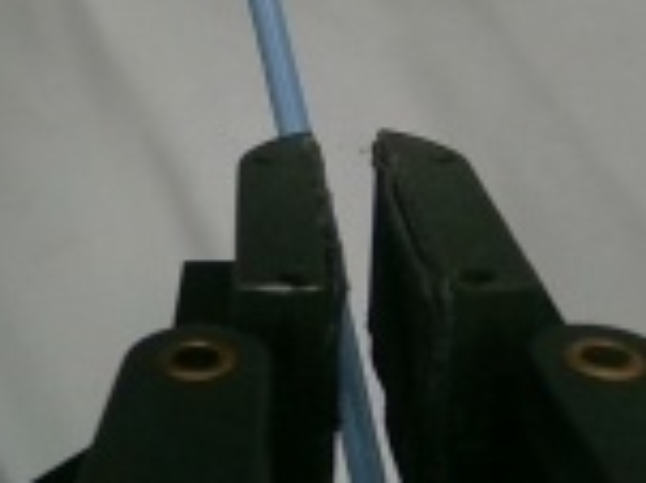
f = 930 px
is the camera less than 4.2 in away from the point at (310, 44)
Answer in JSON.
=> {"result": false}
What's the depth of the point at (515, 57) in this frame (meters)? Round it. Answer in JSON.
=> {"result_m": 0.20}
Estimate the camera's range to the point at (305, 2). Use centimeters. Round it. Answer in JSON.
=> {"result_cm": 20}
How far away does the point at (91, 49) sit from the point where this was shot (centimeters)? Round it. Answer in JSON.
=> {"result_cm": 20}
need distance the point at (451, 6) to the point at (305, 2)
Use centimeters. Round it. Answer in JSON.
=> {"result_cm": 3}
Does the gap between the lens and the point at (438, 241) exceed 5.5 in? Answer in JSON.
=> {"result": false}
